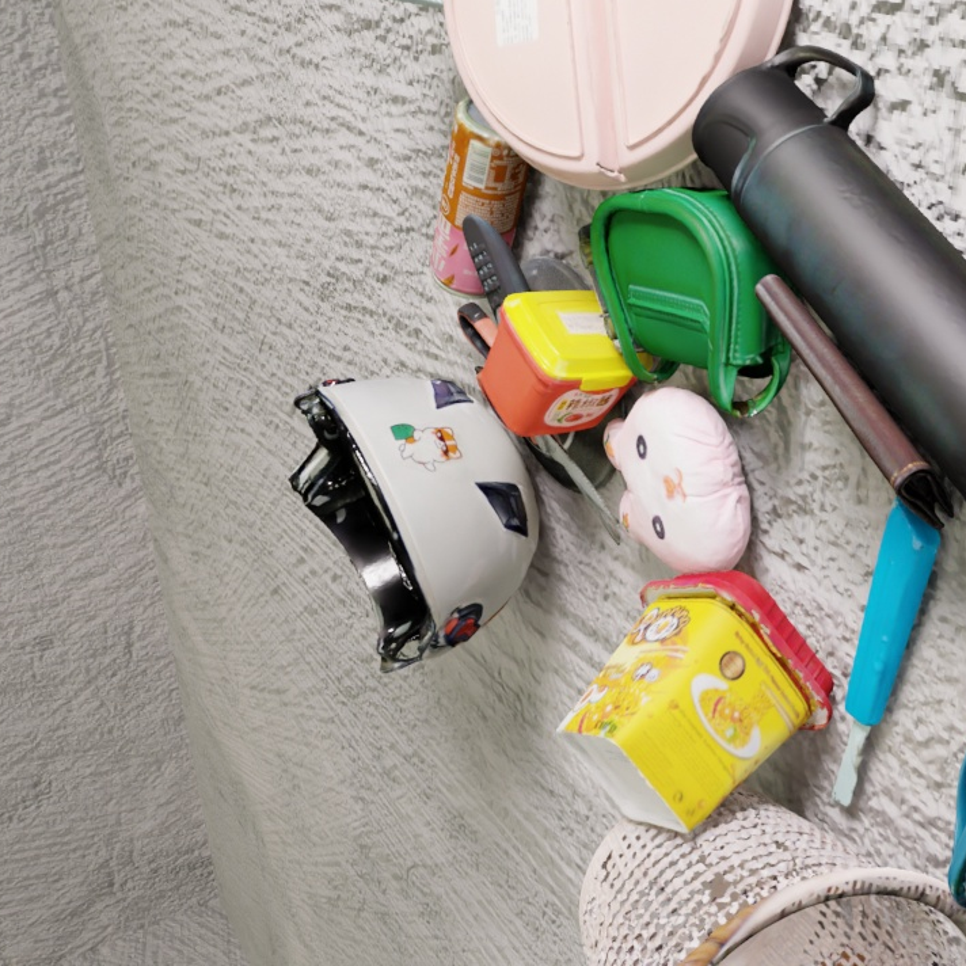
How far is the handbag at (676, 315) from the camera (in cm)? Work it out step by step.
Endpoints: (722, 191), (722, 411)
True size ≈ 12.3 cm
Size in the image = 411 - 191 = 220 px
Focal length ≈ 1240 px
Depth = focal length × true size / size in the image = 1240 × 12.3 / 220 = 69.3 cm
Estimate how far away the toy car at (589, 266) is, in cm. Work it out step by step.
Endpoints: (580, 226), (635, 354)
True size ≈ 8.7 cm
Size in the image = √((635 - 580)² + (354 - 226)²) = 139 px
Depth = focal length × true size / size in the image = 1240 × 8.7 / 139 = 77.6 cm
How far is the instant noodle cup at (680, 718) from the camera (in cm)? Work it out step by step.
Endpoints: (589, 769), (787, 616)
True size ≈ 14.5 cm
Size in the image = √((787 - 589)² + (769 - 616)²) = 250 px
Depth = focal length × true size / size in the image = 1240 × 14.5 / 250 = 71.9 cm
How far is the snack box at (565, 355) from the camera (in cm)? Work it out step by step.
Endpoints: (477, 376), (635, 376)
True size ≈ 10.2 cm
Size in the image = 635 - 477 = 158 px
Depth = focal length × true size / size in the image = 1240 × 10.2 / 158 = 80.1 cm
